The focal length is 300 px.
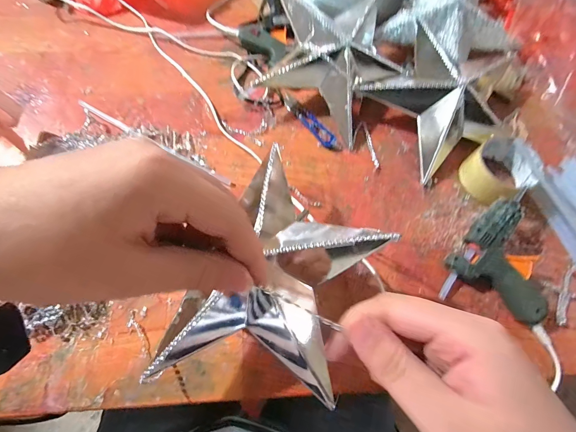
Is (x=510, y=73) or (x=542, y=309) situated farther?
(x=510, y=73)

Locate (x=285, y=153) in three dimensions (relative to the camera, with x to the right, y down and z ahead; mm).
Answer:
(-4, -89, 434)

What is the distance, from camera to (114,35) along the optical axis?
0.52 meters

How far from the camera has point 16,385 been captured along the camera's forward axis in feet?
0.96

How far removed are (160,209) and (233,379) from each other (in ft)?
0.87

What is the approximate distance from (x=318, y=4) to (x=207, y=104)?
0.26 metres

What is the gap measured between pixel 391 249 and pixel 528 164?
224 millimetres

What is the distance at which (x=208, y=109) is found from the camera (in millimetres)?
459

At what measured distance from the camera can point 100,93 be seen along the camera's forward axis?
46.1 centimetres

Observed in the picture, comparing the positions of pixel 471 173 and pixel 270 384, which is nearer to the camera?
pixel 270 384

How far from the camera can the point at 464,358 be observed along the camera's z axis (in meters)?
0.13

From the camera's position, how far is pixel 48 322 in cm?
31.2

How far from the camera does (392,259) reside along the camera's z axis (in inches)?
14.98

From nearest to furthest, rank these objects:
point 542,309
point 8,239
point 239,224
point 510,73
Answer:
point 8,239 < point 239,224 < point 542,309 < point 510,73

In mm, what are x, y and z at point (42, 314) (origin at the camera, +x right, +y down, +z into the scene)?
(-267, 107, 311)

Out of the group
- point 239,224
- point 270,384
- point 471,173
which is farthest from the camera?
point 471,173

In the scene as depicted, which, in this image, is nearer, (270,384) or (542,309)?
(270,384)

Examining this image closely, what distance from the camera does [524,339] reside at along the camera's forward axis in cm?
34.8

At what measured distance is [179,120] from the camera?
447 mm

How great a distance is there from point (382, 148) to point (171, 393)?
0.41 metres

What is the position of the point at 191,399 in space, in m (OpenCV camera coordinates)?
(-0.100, 0.188, 0.300)

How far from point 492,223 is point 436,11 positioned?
0.35 metres

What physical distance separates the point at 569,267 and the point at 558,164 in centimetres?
15.1
